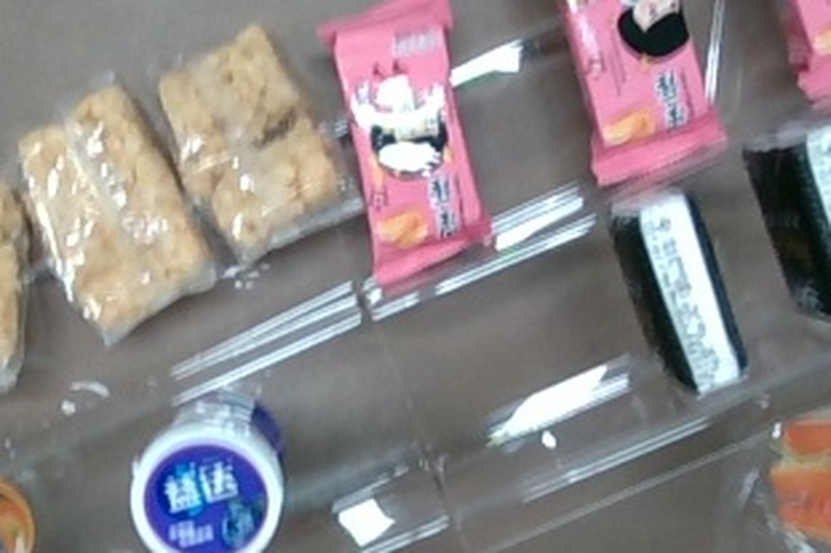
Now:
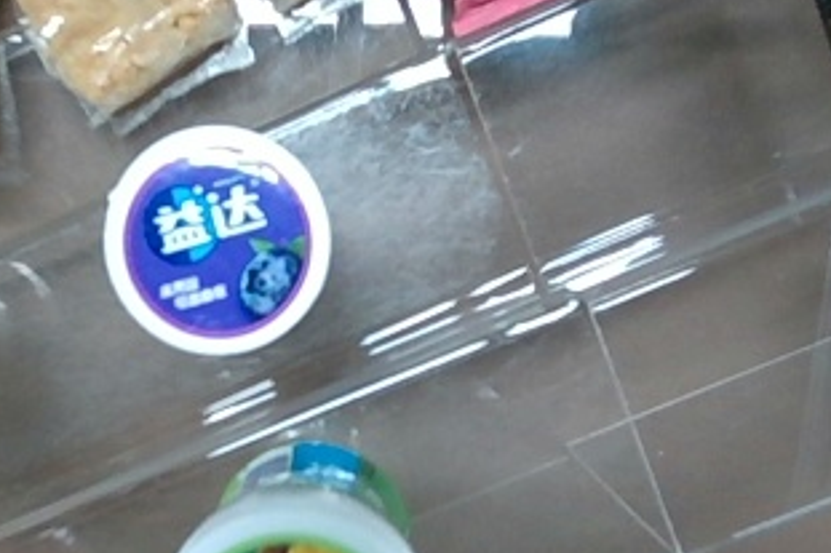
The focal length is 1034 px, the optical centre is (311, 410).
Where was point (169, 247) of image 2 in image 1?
[174, 508]
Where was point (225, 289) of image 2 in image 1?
[212, 534]
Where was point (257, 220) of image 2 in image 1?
[232, 490]
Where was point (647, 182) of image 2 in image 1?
[528, 364]
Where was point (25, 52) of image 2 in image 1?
[48, 271]
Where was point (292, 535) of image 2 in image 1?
out of view
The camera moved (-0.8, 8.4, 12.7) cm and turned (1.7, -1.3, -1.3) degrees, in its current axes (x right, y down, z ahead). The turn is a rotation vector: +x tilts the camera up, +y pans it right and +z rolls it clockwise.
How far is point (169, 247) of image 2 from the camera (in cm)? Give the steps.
Match in image 1: (174, 508)
Lens distortion: small
Corrected for the turn = (174, 508) rotated by (-1.7, 1.3, 1.3) degrees = (195, 536)
Parallax in y = 536 - 247 = 289 px
Pixels from centre = 536 - 410 = 126 px
Depth = (focal length * move down - pixels from centre * move ahead) / parallax = (1034 * 8.4 - 126 * 12.7) / 289 = (8685.6 - 1600.2) / 289 = 7085.4 / 289 = 24.5 cm
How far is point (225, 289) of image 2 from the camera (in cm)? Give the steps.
Match in image 1: (212, 534)
Lens distortion: small
Corrected for the turn = (212, 534) rotated by (-1.7, 1.3, 1.3) degrees = (232, 563)
Parallax in y = 563 - 289 = 274 px
Pixels from centre = 563 - 410 = 153 px
Depth = (focal length * move down - pixels from centre * move ahead) / parallax = (1034 * 8.4 - 153 * 12.7) / 274 = (8685.6 - 1943.1) / 274 = 6742.5 / 274 = 24.6 cm
